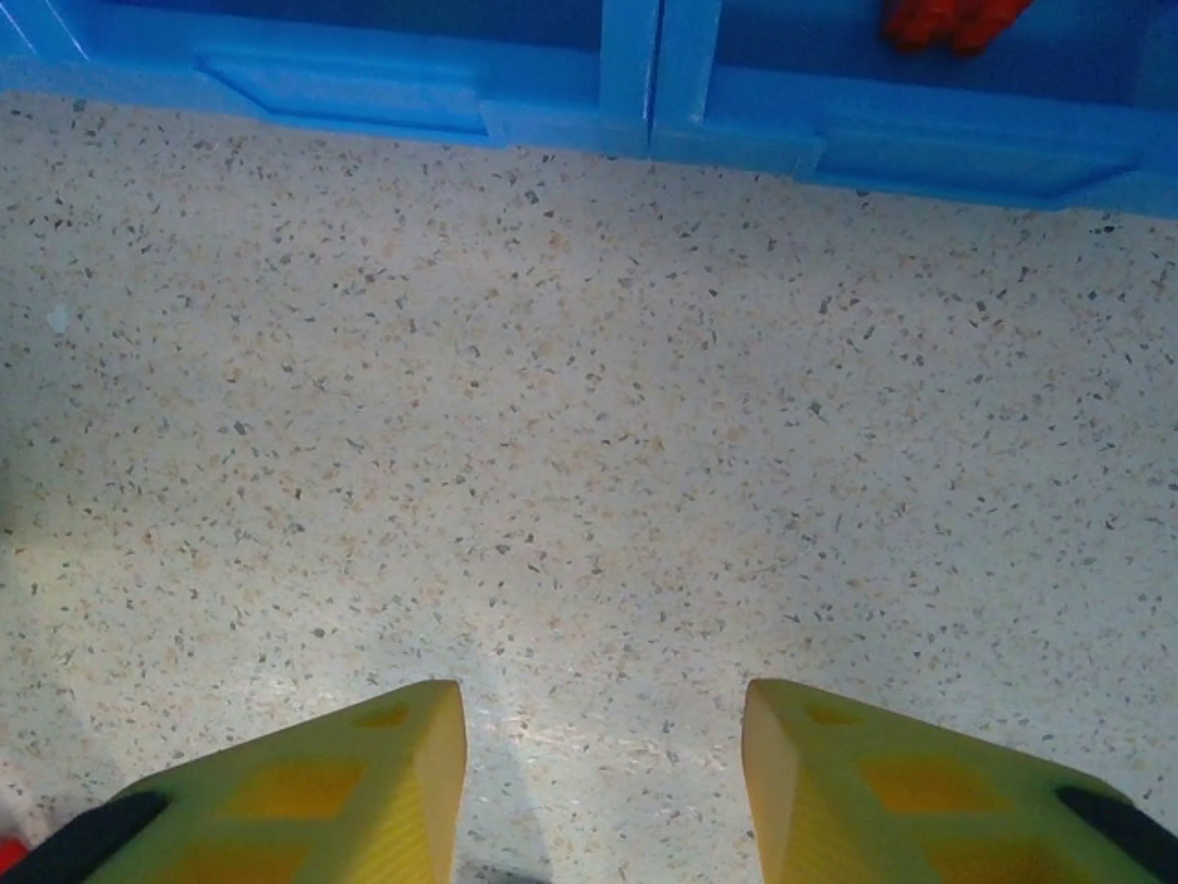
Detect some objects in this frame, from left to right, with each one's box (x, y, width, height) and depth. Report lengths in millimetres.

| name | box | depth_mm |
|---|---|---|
| blue plastic bin | [0, 0, 659, 157] | 170 |
| blue plastic bin | [652, 0, 526, 215] | 162 |

